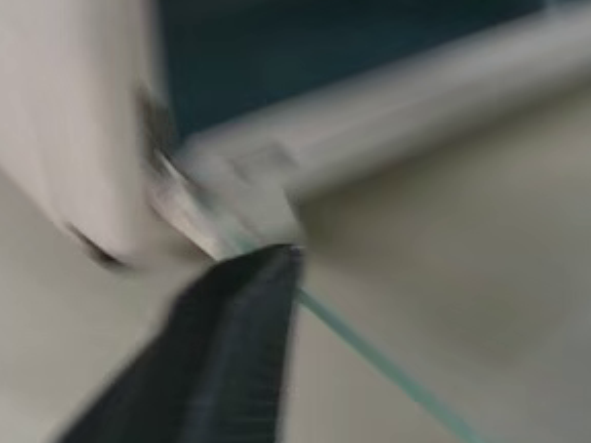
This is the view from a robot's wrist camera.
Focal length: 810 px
Pick the farther one: the surface at (159, 206) or the surface at (284, 366).
Answer: The surface at (159, 206).
Is it more than 15 centimetres from the camera to the surface at (419, 126)? Write 1 for yes and 0 for no.
Answer: 1
Is the surface at (208, 290) further back in the scene than the surface at (294, 134)? Write 1 for yes and 0 for no.
Answer: 0
How much is the distance from the surface at (419, 126) to the surface at (159, 206)?
Answer: 7.5 centimetres.
Find the depth of the surface at (327, 146).
Answer: 20.8 centimetres.
